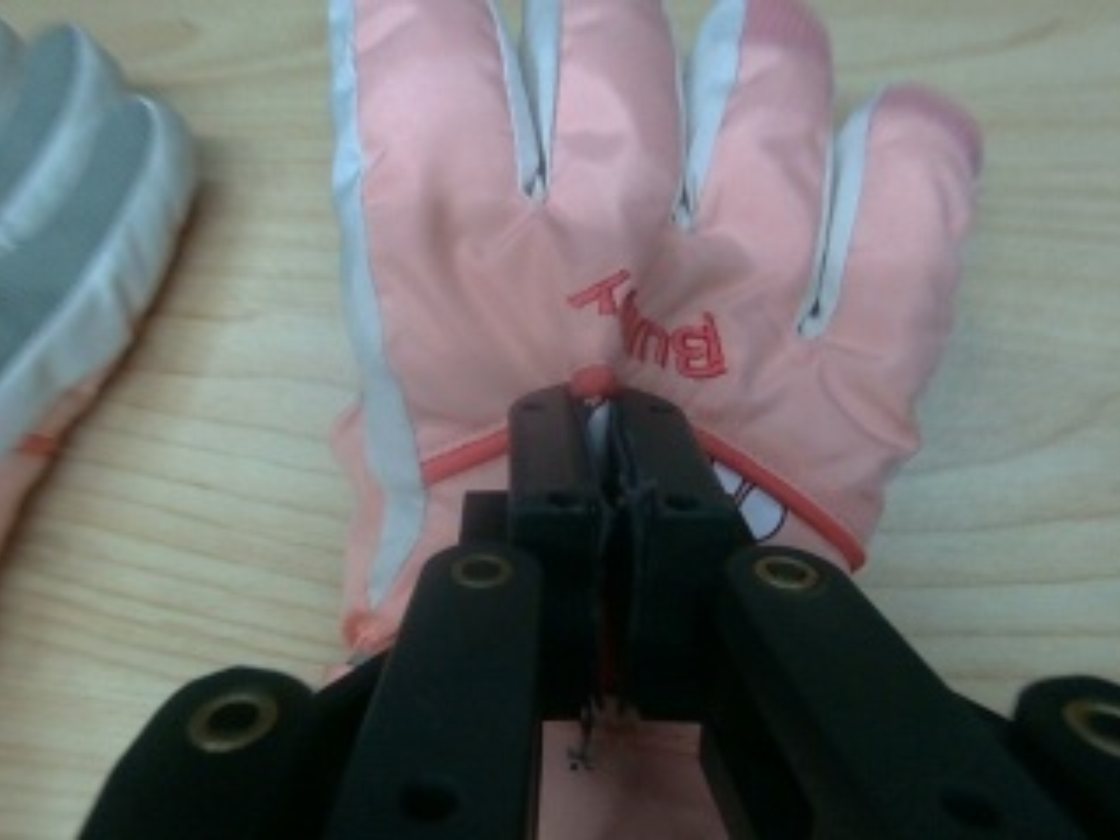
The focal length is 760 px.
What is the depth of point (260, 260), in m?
0.187
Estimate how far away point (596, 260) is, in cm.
11.9
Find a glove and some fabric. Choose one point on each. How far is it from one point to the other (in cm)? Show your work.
Glove: pixel (1, 239), depth ≈ 16.7 cm
Fabric: pixel (621, 222), depth ≈ 12.0 cm
Offset in the image plane ≈ 13.1 cm
Depth offset = 16.7 - 12.0 = 4.7 cm
Total distance = √(offset in the image plane² + depth offset²) = √(13.1² + 4.7²) = 13.9 cm
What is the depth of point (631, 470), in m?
0.087
